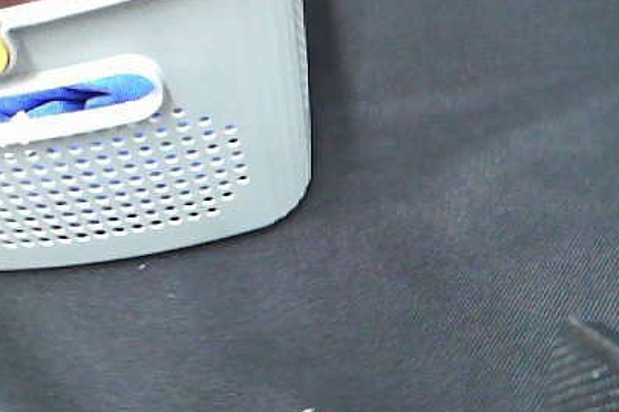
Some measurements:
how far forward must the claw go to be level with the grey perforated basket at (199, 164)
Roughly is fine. 10 inches or so.
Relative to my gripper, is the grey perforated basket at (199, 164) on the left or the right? Should be left.
